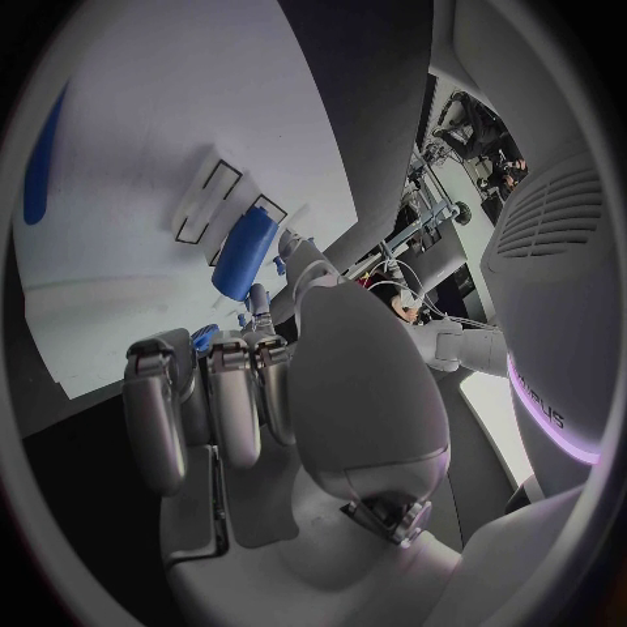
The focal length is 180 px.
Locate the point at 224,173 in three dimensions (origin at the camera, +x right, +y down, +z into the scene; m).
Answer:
(-0.051, -0.067, 0.084)

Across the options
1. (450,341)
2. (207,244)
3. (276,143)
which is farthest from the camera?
(450,341)

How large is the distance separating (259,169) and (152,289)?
0.125m

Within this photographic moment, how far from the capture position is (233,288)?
0.122 m

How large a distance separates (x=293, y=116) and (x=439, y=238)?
1.601m

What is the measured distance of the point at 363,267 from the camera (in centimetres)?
146.9

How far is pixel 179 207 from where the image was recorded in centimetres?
8.7

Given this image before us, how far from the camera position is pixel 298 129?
0.095 meters

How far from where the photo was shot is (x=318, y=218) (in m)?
0.213

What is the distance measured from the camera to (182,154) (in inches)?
2.50

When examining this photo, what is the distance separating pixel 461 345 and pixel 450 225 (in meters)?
1.270

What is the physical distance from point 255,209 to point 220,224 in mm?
29

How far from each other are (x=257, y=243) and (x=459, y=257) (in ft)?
5.350

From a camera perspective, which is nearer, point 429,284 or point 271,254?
point 271,254

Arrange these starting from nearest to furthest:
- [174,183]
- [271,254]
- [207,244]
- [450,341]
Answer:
[174,183]
[207,244]
[271,254]
[450,341]

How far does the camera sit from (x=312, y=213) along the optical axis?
0.646ft

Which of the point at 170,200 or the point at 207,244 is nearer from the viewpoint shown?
the point at 170,200

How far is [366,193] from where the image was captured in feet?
0.769

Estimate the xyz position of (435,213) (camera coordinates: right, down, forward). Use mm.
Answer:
(1005, -637, 1099)

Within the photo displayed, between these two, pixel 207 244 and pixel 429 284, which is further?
pixel 429 284

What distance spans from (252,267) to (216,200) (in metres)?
0.047

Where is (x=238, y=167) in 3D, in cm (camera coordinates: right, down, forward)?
(-4.6, -7.6, 9.4)

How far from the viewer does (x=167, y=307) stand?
0.157 metres
